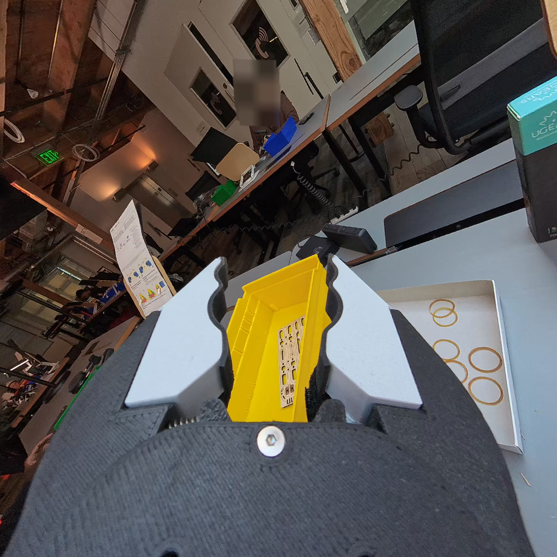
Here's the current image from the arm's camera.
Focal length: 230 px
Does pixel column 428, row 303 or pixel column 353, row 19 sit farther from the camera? pixel column 353, row 19
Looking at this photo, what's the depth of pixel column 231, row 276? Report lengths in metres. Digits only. 2.94
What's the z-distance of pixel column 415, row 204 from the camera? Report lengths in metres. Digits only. 0.47
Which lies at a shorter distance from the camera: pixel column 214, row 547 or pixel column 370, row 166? pixel column 214, row 547
